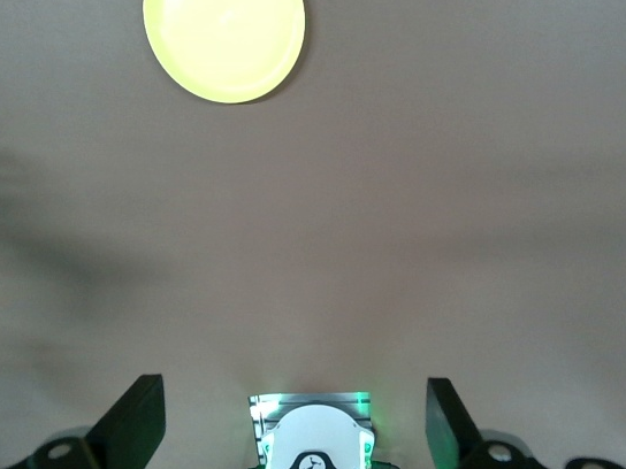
1. Identify the one closer to the camera: the spot at pixel column 6, row 139 or the spot at pixel column 31, row 306.
the spot at pixel column 6, row 139
2. please estimate depth for the spot at pixel column 188, row 259
64.7 centimeters
3. Q: distance between the spot at pixel column 188, row 259 and the spot at pixel column 441, row 251?
36.0 centimeters
4. Is the spot at pixel column 441, row 251 less than 100 centimeters from the camera? Write 1 for yes and 0 for no.
1
5. What's the distance from my viewpoint to the spot at pixel column 85, row 62?
55.2 centimeters
